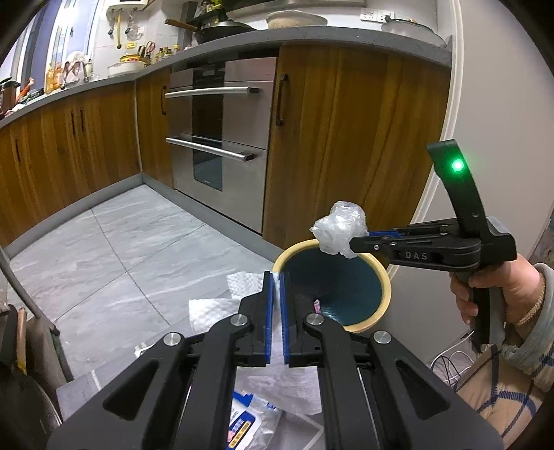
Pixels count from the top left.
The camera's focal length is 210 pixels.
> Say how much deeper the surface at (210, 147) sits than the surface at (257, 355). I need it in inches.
24.2 inches
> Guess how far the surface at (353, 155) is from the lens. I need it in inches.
18.5 inches
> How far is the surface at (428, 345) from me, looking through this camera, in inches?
15.8 inches
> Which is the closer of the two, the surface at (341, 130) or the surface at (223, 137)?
the surface at (341, 130)
